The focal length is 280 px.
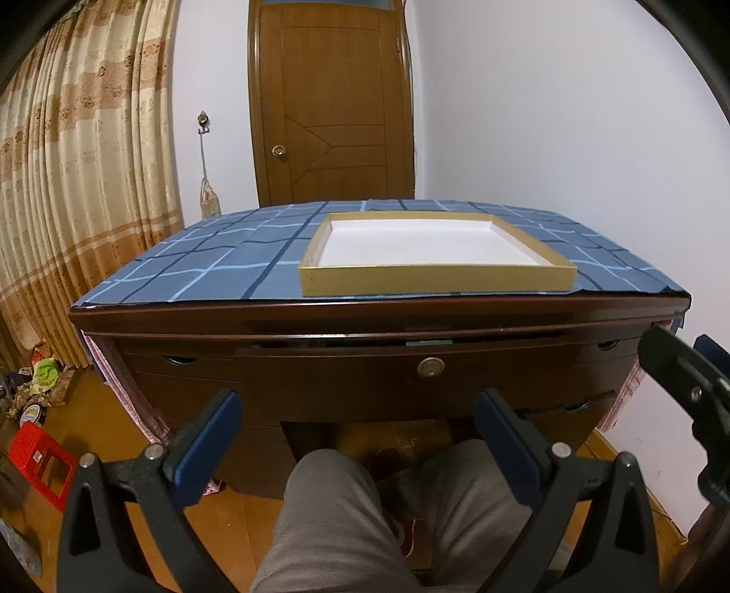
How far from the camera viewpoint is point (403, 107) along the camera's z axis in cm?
128.2

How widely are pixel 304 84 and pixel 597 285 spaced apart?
4.996 ft

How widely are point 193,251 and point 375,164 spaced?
1.277 meters

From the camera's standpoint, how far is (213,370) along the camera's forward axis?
39.0 cm

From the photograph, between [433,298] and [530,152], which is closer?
[433,298]

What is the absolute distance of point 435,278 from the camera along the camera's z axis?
0.253 m

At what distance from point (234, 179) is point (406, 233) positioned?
120.3cm

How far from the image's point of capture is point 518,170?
844 mm

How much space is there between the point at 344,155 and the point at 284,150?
0.330 m

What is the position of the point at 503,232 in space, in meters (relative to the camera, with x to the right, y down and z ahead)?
(0.253, -0.138, 0.421)

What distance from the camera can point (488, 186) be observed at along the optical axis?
40.95 inches

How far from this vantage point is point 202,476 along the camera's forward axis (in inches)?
2.94

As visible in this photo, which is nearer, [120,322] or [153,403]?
[120,322]

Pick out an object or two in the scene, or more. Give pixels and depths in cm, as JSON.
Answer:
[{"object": "checked blue cloth", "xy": [205, 263], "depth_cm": 38.3}, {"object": "shallow cardboard tray", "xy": [436, 278], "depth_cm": 25.3}, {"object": "dark curved wooden drawer", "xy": [411, 369], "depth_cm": 30.2}]

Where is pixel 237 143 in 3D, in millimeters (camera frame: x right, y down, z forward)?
(-612, -858, 1132)

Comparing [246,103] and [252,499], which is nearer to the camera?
[252,499]

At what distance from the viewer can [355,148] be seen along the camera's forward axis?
1.344 m

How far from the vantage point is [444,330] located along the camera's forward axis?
0.299 metres
